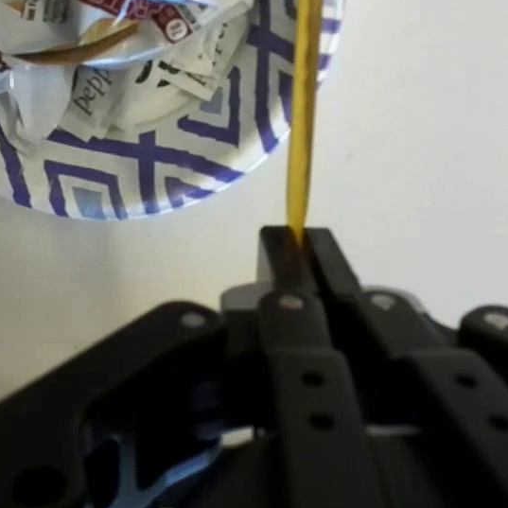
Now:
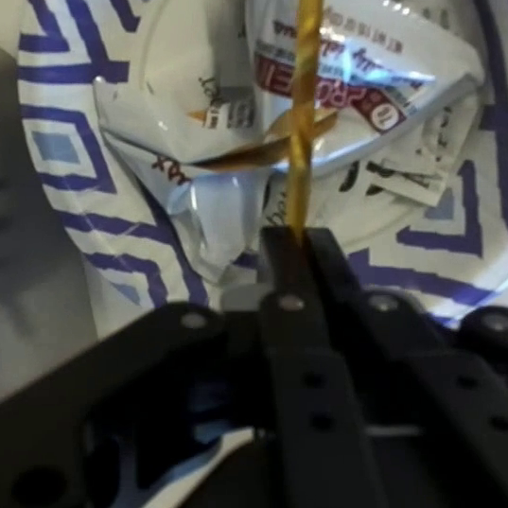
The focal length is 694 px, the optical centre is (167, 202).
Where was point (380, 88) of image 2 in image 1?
[174, 5]
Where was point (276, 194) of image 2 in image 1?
[83, 81]
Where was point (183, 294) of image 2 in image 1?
[1, 165]
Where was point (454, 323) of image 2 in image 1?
[213, 194]
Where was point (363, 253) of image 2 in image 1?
[151, 134]
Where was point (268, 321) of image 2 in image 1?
on the gripper
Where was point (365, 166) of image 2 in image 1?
[157, 64]
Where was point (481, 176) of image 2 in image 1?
[244, 82]
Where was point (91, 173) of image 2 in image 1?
out of view
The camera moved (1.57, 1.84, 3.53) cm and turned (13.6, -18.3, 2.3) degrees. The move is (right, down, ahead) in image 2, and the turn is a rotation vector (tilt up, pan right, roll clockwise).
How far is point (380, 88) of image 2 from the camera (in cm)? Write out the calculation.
In image 1: (174, 5)
Lens distortion: small
Without the rotation = (174, 5) rotated by (-13.6, 18.3, -2.3) degrees = (396, 166)
Disparity in y = 166 - 88 = 78 px
Pixels from centre = 166 - 202 = -36 px
Depth = (focal length · move down - pixels from centre · move ahead) / disparity = (694 · 1.84 - (-36) · 3.53) / 78 = (1276.96 - (-127.08)) / 78 = 1404.04 / 78 = 18.0 cm
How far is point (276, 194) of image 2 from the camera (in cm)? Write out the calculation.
In image 1: (83, 81)
Lens distortion: small
Without the rotation = (83, 81) rotated by (-13.6, 18.3, -2.3) degrees = (306, 247)
Disparity in y = 247 - 194 = 53 px
Pixels from centre = 247 - 202 = 45 px
Depth = (focal length · move down - pixels from centre · move ahead) / disparity = (694 · 1.84 - 45 · 3.53) / 53 = (1276.96 - 158.85) / 53 = 1118.11 / 53 = 21.1 cm
